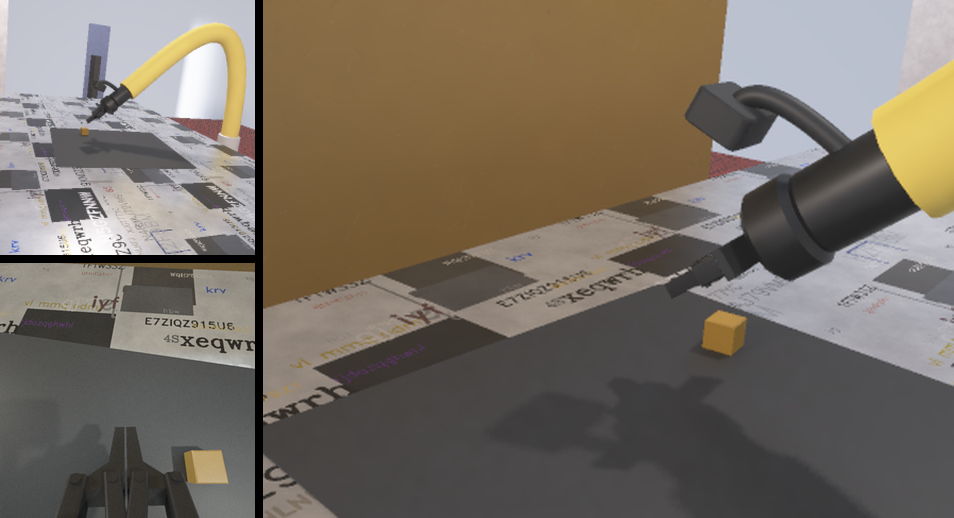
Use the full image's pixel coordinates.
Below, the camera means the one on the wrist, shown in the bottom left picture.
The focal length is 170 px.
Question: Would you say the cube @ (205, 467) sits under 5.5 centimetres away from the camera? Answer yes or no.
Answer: No.

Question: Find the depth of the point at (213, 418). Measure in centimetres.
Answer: Approximately 17.4 centimetres.

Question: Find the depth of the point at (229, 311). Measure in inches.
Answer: Approximately 9.4 inches.

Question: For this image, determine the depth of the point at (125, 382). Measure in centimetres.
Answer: Approximately 19.4 centimetres.

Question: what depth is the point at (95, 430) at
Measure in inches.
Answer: Approximately 6.7 inches.

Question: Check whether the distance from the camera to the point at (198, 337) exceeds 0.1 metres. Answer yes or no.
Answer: Yes.

